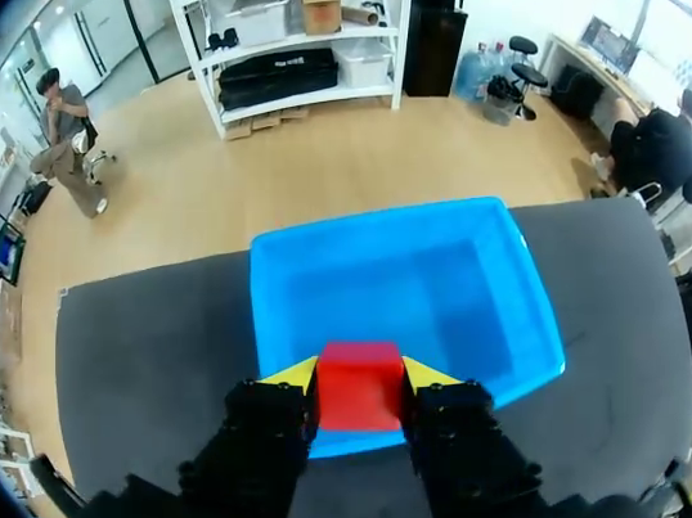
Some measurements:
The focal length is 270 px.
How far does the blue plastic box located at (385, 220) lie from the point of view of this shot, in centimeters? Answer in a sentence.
The estimated depth of the blue plastic box located at (385, 220) from the camera is 21.2 centimetres.

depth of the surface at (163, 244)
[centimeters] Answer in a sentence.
Along the camera's viewing axis, the surface at (163, 244) is 113.8 centimetres out.

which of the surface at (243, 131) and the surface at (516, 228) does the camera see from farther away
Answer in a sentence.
For the surface at (243, 131) versus the surface at (516, 228), the deeper object is the surface at (243, 131).

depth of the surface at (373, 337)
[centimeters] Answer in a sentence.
From the viewpoint of this photo, the surface at (373, 337) is 23.7 centimetres away.

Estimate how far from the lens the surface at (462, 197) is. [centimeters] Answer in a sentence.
In camera coordinates, the surface at (462, 197) has a depth of 119.8 centimetres.

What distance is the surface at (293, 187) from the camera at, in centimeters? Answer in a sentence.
The image puts the surface at (293, 187) at a depth of 124.4 centimetres.

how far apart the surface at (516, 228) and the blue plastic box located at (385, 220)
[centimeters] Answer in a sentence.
The blue plastic box located at (385, 220) lies at a distance from the surface at (516, 228) of about 11.9 centimetres.

